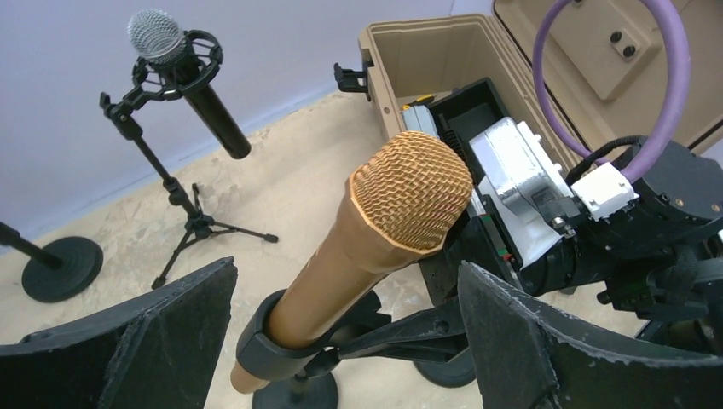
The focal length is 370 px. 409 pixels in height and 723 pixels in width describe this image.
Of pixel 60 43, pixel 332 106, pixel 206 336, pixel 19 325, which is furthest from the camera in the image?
pixel 332 106

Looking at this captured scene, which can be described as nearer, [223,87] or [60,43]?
[60,43]

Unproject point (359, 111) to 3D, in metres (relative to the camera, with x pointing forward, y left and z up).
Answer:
(0.778, 0.017, 0.205)

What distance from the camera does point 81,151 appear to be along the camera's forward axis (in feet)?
1.95

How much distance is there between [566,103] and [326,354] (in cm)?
48.5

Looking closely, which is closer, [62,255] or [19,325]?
[19,325]

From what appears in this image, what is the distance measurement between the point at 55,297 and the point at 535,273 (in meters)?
0.66

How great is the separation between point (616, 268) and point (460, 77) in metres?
0.59

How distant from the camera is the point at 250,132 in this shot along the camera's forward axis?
0.74 metres

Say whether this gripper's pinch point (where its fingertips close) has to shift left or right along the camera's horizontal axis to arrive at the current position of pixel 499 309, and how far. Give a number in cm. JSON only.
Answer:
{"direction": "right", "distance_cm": 4.5}

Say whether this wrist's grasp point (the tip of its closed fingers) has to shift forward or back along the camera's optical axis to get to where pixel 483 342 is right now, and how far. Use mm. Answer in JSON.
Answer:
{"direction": "back", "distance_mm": 33}

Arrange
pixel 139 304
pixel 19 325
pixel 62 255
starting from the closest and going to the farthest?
pixel 139 304 → pixel 19 325 → pixel 62 255

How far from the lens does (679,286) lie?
0.23m

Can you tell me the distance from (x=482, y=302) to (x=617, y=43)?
1.564 feet

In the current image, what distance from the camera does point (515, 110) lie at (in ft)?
1.94

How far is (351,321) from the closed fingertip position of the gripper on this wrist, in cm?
11.0

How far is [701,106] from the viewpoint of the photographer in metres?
0.37

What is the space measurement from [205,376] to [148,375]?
0.118ft

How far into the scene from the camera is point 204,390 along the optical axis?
4.59 inches

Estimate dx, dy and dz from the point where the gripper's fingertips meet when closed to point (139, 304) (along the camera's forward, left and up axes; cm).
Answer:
(-5.5, 5.1, -0.1)

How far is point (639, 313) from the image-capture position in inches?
10.19

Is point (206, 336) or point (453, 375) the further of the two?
point (453, 375)

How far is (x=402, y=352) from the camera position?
246 millimetres

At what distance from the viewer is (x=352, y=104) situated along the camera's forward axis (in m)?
0.79

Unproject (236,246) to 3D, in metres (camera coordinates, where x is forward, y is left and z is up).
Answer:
(0.606, 0.217, -0.065)

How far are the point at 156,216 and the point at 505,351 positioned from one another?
26.51 inches

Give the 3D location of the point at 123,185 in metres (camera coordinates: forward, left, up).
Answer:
(0.674, 0.453, 0.041)
